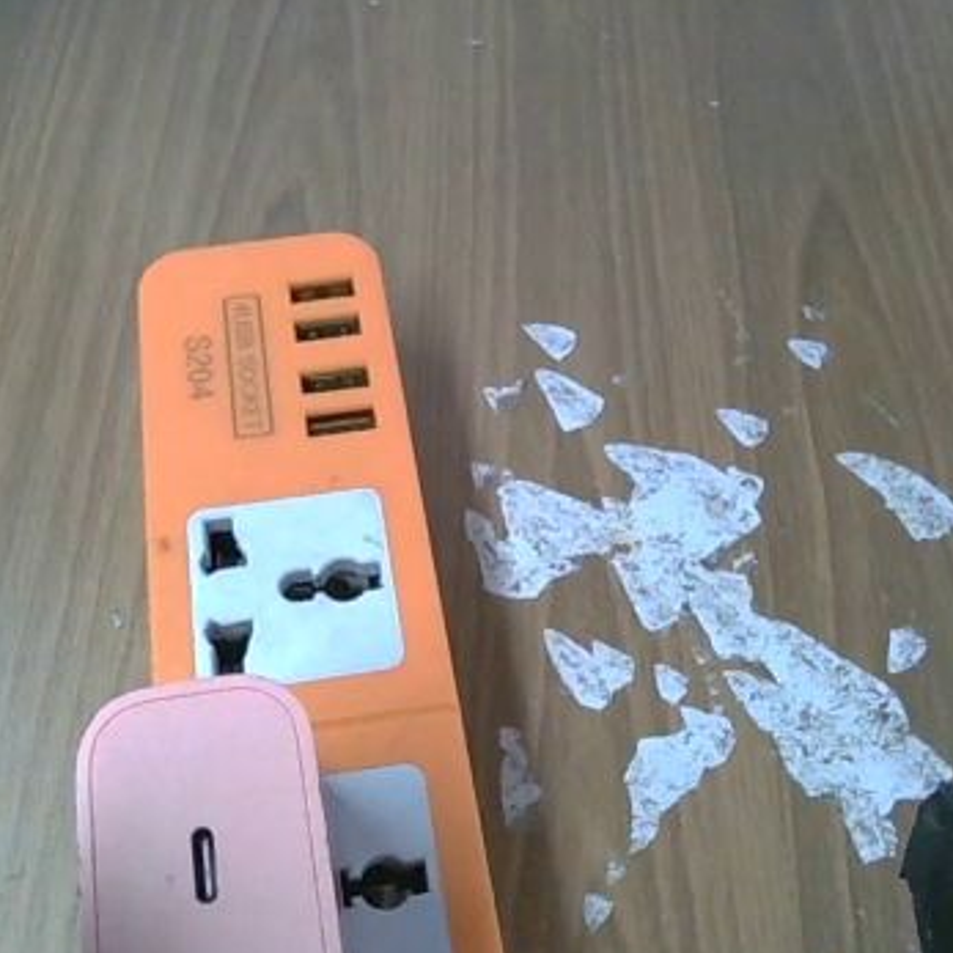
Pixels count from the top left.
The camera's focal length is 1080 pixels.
**Question:** From the tips of the fingers, how far forward along the approach axis is the pinkish-white plug at (207, 882)? (in centimeters) Answer in a sentence.
**Answer:** That'd be 1.6 cm.

**Question:** From the tips of the fingers, how far forward along the approach axis is the orange socket at (284, 481)? (in centimeters) Answer in a sentence.
**Answer:** That'd be 10.1 cm.

**Question:** From the wrist cam's point of view, where is the pinkish-white plug at (207, 882) relative to the gripper's aim, horizontally and vertically? (in centimeters) Answer in a sentence.
**Answer:** Move 2.3 cm to the left and 1.8 cm down.

